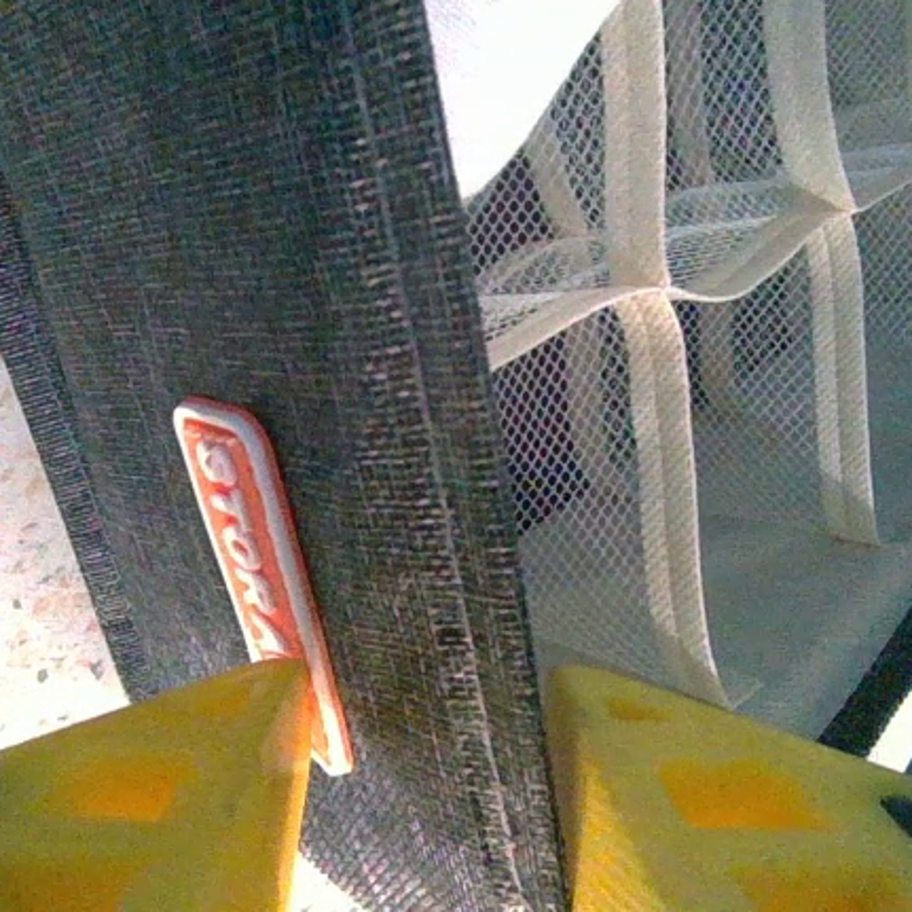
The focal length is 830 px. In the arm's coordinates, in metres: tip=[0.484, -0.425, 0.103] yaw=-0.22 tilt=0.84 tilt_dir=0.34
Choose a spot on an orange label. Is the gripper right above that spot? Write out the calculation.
Orange label: pixel (244, 553)
Going straight down, the gripper lands at: (423, 705)
Gap right in the image ~ -0.013 m
Gap up in the image ~ 0.017 m
Image right, in the arm's axes = (cos(yaw), sin(yaw)) = (cos(-0.22), sin(-0.22)) = (0.976, -0.218)
Image up, in the arm's axes = (-sin(yaw), cos(yaw)) = (0.218, 0.976)
Move = gap right * image right + gap up * image up = -0.013 * (0.976, -0.218) + 0.017 * (0.218, 0.976) = (-0.009, 0.019) m
Goal = tip + move = (0.484, -0.425) + (-0.009, 0.019) = (0.475, -0.406) m
Length of the move = sqrt((-0.009)**2 + 0.019**2) = 0.021 m
Lined up (within 0.02 m)? 0.021 >= 0.02, so no
